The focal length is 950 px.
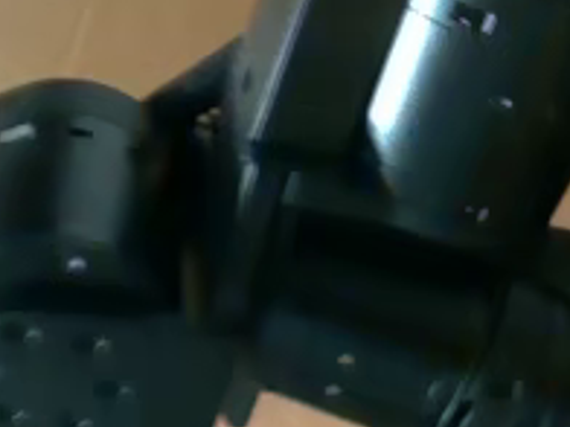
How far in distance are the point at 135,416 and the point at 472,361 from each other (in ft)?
0.233

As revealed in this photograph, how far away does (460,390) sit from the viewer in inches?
7.91

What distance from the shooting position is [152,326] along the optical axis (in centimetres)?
17.9

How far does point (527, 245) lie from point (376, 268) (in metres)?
0.030

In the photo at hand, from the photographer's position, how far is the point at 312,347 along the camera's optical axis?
19.8cm

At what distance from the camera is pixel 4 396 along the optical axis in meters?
0.182

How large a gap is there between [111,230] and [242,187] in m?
0.027

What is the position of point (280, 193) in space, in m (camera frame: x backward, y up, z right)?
(-0.185, 0.004, -0.001)

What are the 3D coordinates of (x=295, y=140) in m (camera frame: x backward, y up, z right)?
(-0.181, 0.013, 0.001)

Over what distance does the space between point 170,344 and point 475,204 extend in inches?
2.49

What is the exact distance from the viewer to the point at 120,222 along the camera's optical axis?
0.605 feet

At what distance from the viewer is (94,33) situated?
0.843 m

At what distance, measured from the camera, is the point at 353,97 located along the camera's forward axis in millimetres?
178

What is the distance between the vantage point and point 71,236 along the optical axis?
17.5cm

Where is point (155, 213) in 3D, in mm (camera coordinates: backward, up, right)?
(-197, 0, -27)

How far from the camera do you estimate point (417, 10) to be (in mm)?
169

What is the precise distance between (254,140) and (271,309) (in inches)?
1.45

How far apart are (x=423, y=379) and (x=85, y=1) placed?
0.699 m
